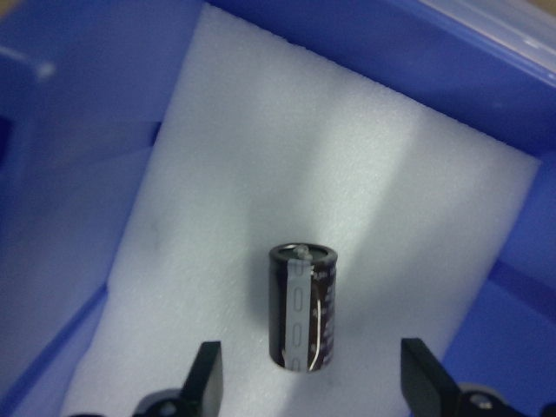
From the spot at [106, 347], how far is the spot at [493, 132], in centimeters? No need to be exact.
23 cm
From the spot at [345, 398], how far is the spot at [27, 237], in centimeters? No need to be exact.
20 cm
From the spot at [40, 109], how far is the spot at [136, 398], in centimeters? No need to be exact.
19 cm
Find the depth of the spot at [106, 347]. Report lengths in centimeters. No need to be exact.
21 cm
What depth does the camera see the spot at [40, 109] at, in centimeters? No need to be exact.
8 cm
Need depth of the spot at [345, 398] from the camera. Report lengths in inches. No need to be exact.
9 in
